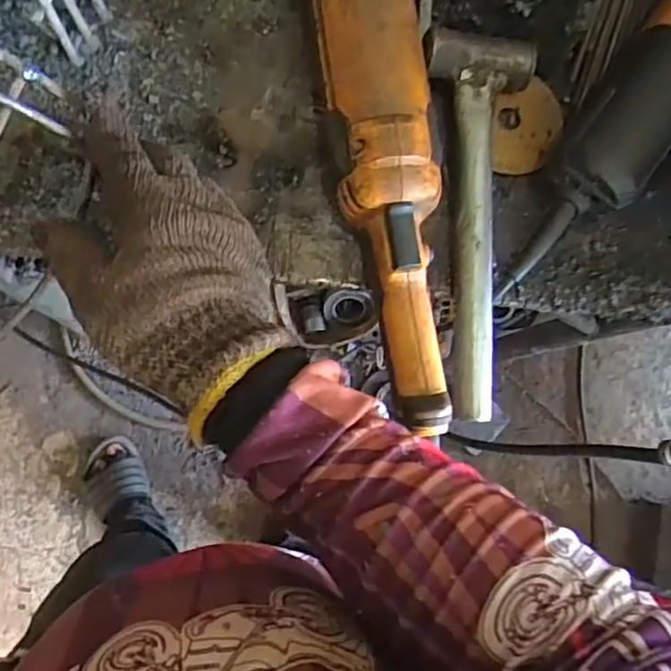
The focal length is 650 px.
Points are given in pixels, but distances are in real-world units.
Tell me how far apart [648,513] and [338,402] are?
42.34 inches

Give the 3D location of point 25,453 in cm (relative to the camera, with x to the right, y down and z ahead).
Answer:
(-56.7, 21.5, 119.7)

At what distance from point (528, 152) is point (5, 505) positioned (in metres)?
1.131

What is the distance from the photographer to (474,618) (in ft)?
0.875

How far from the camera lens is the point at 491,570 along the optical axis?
267 millimetres

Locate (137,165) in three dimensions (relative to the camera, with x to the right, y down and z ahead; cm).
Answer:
(-10.2, -8.8, 33.8)

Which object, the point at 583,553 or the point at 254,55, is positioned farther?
the point at 254,55

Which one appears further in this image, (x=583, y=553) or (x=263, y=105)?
(x=263, y=105)

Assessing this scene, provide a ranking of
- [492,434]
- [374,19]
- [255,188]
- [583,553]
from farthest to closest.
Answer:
[492,434], [255,188], [374,19], [583,553]

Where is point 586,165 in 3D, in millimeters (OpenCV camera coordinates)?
(144, -98, 376)

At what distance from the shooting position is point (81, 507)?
1.196 metres

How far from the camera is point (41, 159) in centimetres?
39.7

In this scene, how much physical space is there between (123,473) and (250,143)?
90.8 centimetres

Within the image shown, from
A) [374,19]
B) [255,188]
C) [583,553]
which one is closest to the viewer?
[583,553]

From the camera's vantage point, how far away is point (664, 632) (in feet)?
0.830

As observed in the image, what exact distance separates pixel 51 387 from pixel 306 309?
0.512 m

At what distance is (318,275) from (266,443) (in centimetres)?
14.7

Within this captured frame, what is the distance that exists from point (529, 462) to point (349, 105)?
106.9 cm

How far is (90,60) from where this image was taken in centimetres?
41.2

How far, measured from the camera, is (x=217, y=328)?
31.8 cm

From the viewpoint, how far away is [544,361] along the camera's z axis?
129.7 centimetres

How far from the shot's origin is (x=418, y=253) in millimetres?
377

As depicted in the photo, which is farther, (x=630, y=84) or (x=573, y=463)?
(x=573, y=463)
